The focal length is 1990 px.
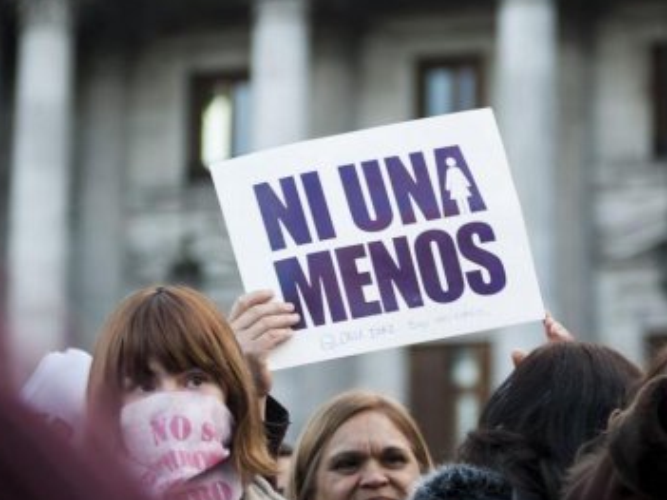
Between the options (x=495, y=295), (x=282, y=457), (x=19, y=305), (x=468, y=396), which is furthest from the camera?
(x=468, y=396)

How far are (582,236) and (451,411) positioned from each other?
3.18 m

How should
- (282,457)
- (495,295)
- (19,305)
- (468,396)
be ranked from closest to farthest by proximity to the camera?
(19,305) → (495,295) → (282,457) → (468,396)

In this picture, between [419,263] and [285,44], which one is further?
[285,44]

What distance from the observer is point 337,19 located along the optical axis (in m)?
30.1

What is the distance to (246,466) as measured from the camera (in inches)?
166

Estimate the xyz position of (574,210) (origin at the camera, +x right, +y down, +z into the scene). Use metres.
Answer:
(3.50, -0.58, 28.83)

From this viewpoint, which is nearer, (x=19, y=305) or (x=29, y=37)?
(x=19, y=305)

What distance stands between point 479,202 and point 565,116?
23528 mm

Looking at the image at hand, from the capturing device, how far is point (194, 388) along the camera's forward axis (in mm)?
4122

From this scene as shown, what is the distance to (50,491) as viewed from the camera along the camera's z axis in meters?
1.47

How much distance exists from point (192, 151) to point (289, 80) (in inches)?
117

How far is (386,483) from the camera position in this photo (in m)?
6.02

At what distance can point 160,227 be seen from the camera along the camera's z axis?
30.4 metres

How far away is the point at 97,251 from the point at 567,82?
754 cm

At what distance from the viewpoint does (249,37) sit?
100 feet

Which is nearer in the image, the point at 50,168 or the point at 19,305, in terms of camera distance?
the point at 19,305

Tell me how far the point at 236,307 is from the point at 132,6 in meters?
25.8

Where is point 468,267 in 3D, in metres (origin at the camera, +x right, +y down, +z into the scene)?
(0.39, 0.05, 5.76)

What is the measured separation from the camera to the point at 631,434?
314 centimetres

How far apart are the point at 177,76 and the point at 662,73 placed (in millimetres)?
7411

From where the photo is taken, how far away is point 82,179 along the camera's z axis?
30748 mm

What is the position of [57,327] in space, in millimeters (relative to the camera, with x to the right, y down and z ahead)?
(-224, 63, 1617)
